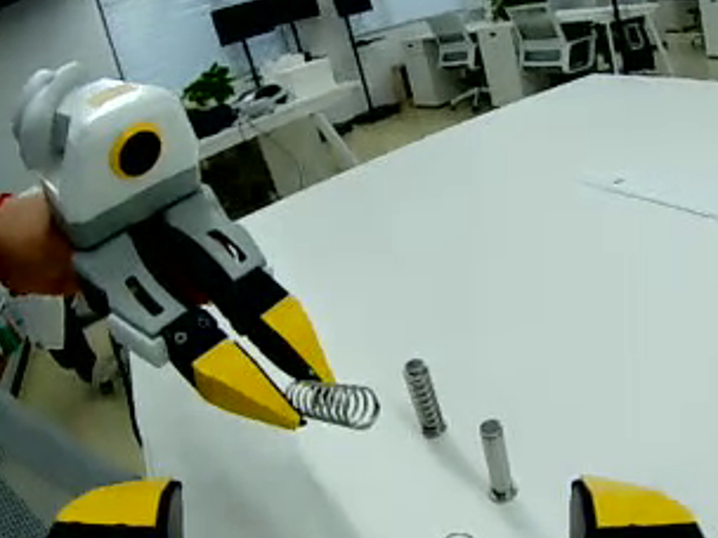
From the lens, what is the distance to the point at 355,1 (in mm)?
4439

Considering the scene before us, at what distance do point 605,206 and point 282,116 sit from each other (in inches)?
76.19

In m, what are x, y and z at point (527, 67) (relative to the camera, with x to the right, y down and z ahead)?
(1.288, -1.547, 3.443)

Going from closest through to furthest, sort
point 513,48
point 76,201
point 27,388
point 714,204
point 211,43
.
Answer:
point 76,201 < point 714,204 < point 27,388 < point 513,48 < point 211,43

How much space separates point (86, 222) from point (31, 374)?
2.760 metres

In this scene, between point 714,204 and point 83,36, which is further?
point 83,36

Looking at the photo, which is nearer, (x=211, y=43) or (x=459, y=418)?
(x=459, y=418)

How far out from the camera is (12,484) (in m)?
0.255

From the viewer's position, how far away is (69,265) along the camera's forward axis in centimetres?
23.9

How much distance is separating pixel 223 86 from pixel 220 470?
309.9 cm

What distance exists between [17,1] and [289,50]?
281.6cm

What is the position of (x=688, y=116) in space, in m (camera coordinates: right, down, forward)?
(0.566, -0.260, 0.693)

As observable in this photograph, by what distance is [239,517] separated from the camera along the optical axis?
0.983 feet

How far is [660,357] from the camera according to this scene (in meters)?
0.304

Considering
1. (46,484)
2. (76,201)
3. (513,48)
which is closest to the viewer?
(76,201)

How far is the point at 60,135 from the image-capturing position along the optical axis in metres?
0.196

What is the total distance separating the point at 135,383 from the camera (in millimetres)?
489

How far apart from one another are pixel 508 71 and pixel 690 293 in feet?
12.440

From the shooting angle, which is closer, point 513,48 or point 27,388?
point 27,388

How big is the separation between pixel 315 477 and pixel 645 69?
4441 mm

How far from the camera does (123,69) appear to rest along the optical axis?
397.8 centimetres

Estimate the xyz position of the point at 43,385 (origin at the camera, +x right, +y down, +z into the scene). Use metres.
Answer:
(-1.627, 0.611, 2.150)

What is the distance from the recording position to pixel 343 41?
4.691 m
